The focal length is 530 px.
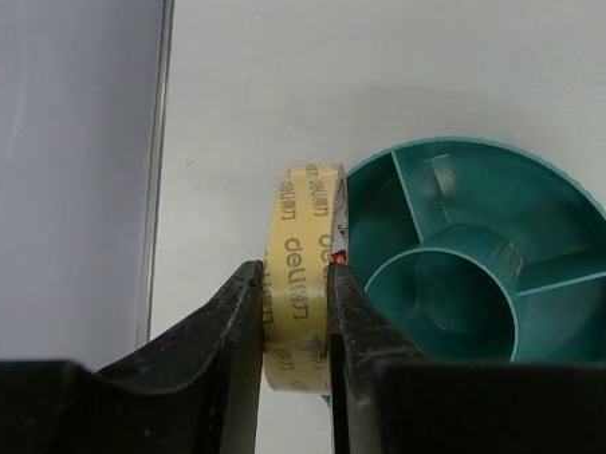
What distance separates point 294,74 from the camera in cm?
34.7

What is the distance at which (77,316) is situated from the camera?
0.42 metres

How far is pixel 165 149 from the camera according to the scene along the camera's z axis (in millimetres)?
398

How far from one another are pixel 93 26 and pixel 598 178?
0.35 metres

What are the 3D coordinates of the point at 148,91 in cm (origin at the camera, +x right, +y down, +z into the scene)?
(-12.4, -10.9, 42.3)

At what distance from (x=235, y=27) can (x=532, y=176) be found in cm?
23.1

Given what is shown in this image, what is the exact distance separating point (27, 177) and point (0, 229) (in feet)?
0.13

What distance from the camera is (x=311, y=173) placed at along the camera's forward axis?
0.16 m

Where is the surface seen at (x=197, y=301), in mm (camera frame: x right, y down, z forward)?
(-79, 56, 398)

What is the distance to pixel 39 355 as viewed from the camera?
396mm

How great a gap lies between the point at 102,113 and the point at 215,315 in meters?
0.34

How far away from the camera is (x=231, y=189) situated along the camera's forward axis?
0.38 metres

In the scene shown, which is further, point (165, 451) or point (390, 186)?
point (390, 186)

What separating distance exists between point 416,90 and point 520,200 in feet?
0.35

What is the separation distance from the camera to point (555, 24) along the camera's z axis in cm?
27.7

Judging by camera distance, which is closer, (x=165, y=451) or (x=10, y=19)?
(x=165, y=451)

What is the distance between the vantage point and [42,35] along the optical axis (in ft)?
1.14

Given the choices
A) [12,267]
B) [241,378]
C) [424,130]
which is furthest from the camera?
[12,267]

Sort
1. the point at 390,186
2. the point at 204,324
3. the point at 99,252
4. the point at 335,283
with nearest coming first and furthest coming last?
1. the point at 204,324
2. the point at 335,283
3. the point at 390,186
4. the point at 99,252

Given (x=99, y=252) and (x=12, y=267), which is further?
(x=99, y=252)

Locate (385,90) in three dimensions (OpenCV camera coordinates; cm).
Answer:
(5.1, -8.4, 32.1)

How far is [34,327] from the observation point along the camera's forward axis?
38.6 centimetres

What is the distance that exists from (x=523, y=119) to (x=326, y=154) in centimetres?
12.1
